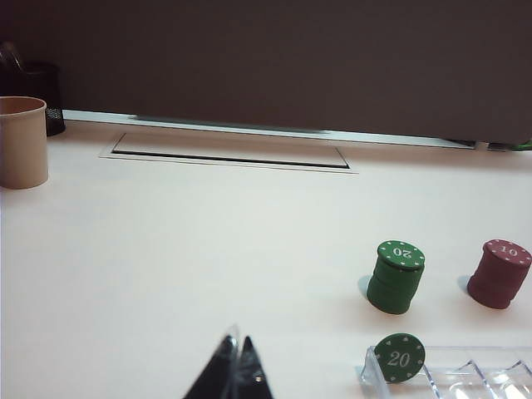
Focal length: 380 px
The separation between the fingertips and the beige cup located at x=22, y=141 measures 43 cm.
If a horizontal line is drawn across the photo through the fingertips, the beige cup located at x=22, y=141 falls above it.
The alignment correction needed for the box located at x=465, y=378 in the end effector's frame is 15 cm to the right and 17 cm down.
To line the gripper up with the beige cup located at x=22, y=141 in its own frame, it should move 27 cm to the left and 7 cm down.
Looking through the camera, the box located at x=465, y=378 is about 28 cm away.
